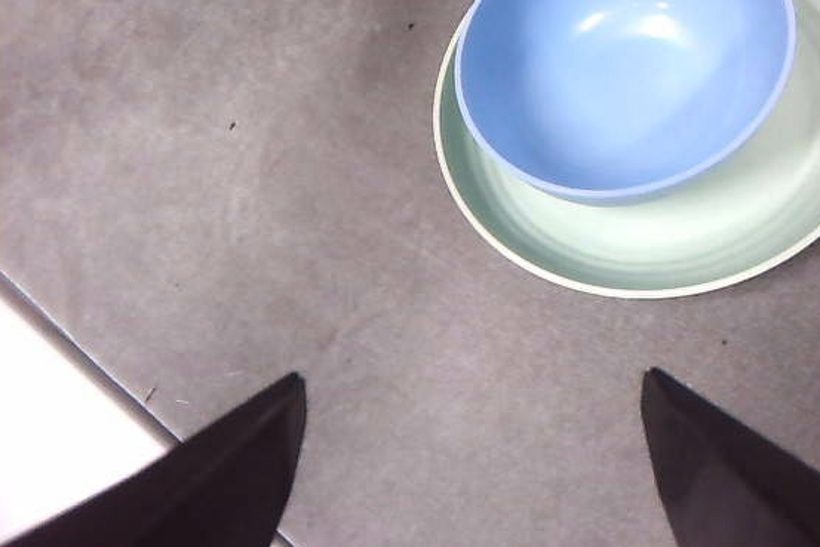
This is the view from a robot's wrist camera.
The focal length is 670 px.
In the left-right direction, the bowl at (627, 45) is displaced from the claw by 7.8 cm to the right.
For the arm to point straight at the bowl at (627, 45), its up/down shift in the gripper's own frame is 3.8 cm up.
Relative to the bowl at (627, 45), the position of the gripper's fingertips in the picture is lower.
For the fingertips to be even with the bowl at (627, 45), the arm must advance 24.6 cm.
